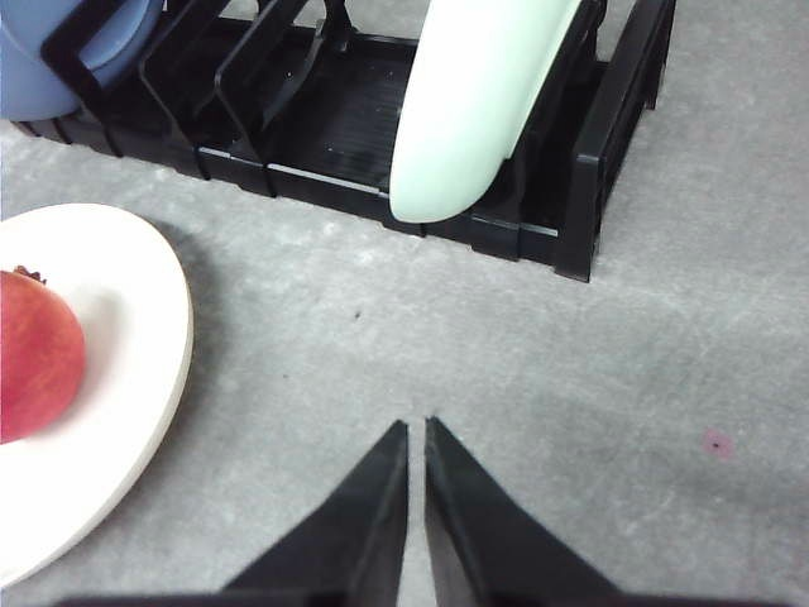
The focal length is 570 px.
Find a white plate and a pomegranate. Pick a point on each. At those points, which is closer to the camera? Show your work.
White plate: at (103, 258), depth ≈ 31.4 cm
Pomegranate: at (41, 331), depth ≈ 24.8 cm
Depths: 24.8 < 31.4
Closer: pomegranate
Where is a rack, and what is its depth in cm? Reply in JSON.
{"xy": [271, 106], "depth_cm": 30.2}
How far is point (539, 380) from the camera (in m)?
0.236
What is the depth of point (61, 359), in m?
0.255
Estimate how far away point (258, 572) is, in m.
0.071
